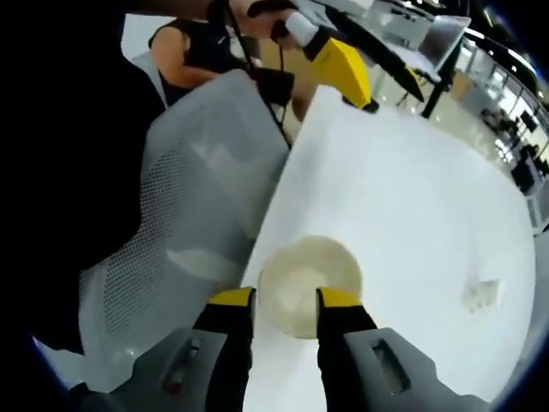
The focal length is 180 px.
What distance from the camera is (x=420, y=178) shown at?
10.92 inches

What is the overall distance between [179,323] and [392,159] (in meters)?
0.435

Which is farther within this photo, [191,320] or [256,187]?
[256,187]

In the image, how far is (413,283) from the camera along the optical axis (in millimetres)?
197

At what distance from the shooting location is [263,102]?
242 millimetres

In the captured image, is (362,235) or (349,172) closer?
(362,235)

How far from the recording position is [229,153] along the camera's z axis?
219 millimetres

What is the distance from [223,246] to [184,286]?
0.244 feet

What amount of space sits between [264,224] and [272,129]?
0.490 ft

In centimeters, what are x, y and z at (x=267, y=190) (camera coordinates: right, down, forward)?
(-2.6, -2.8, 28.1)

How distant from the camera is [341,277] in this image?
125mm

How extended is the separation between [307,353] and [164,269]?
0.193 m

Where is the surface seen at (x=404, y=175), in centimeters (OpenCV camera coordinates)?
(22.3, -6.2, 27.9)

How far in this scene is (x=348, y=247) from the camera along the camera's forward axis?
0.227m

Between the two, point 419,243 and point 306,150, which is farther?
point 306,150

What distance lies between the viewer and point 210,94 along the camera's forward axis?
17.6 centimetres

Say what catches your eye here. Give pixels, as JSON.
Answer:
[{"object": "grey mesh-backed chair", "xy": [171, 223]}]

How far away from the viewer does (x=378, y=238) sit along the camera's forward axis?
0.758 ft
